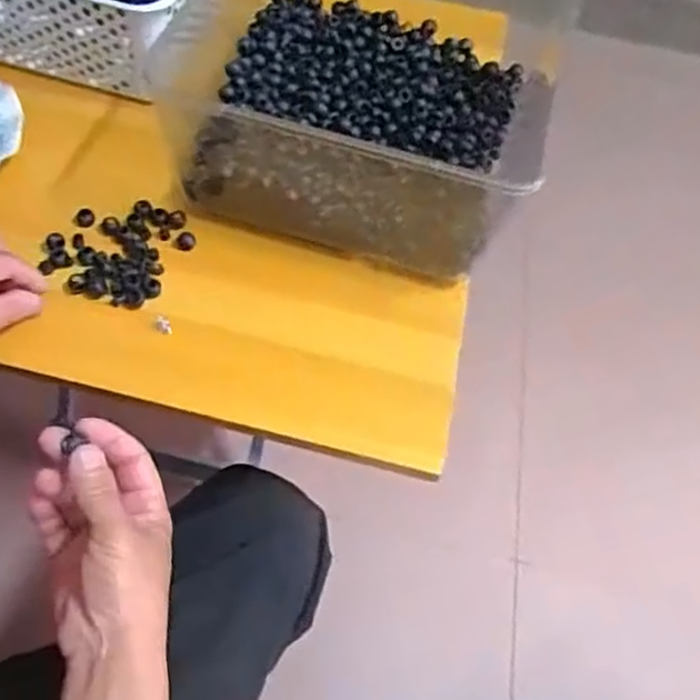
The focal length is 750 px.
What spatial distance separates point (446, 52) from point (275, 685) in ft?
2.368

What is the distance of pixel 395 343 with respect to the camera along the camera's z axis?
0.591 meters

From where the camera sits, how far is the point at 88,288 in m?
0.580

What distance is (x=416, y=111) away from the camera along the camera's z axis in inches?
27.77

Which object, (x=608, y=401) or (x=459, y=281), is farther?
(x=608, y=401)

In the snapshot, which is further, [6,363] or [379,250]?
[379,250]

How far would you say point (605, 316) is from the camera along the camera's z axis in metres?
1.328

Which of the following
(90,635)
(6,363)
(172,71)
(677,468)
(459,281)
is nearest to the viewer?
(90,635)

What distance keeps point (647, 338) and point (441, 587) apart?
597mm

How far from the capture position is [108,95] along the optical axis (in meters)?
0.704

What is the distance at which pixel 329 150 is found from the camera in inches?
25.55

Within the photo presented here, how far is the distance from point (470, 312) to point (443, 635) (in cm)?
55.6

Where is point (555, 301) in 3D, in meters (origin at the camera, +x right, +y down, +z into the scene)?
(0.356, -0.085, 1.337)

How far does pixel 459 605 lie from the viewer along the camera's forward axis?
99.7 cm

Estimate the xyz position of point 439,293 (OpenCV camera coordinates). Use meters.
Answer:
(0.073, -0.046, 0.620)

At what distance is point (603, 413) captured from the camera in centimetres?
134.1

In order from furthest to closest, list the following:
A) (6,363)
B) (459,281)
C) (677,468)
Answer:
(677,468) > (459,281) > (6,363)

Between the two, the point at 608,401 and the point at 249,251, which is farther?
the point at 608,401

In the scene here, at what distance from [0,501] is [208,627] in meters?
0.493

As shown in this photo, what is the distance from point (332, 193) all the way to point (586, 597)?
948mm

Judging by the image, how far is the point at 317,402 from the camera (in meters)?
0.553

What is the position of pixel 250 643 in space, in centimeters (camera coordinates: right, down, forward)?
(-7.2, 20.9, 53.7)

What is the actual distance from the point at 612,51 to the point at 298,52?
1039 millimetres
